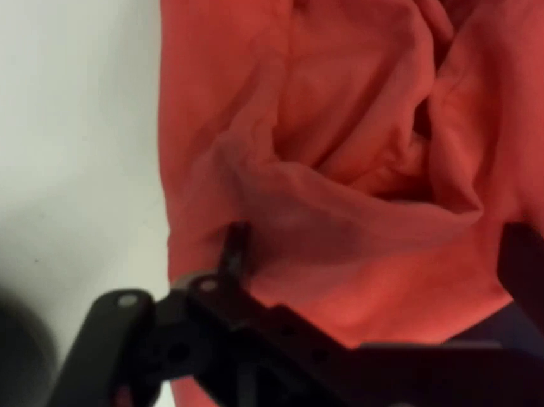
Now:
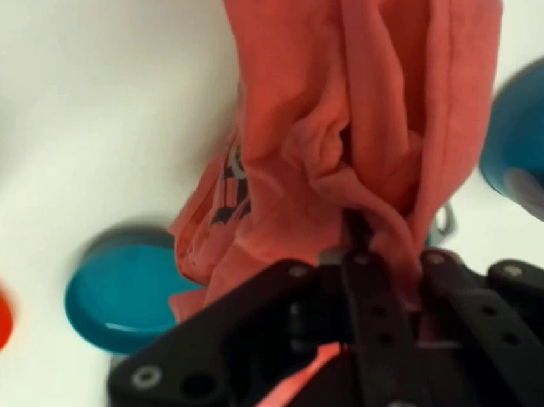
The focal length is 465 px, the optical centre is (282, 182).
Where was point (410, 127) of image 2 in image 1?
moved
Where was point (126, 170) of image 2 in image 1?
hidden
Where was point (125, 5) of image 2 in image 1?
hidden
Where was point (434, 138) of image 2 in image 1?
moved
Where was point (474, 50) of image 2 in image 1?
moved
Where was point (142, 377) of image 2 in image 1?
on the gripper
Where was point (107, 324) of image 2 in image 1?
out of view
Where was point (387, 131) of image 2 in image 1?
moved
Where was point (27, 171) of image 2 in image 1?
hidden
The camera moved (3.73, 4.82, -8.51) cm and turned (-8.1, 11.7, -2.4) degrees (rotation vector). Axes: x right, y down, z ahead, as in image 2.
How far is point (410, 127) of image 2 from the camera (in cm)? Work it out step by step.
Same point in image 1: it moved, so can't triangulate
Depth by eye ≈ 14.5 cm
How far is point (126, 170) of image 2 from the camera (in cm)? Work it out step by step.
Same point in image 1: hidden, so can't triangulate
Depth by eye ≈ 33.9 cm
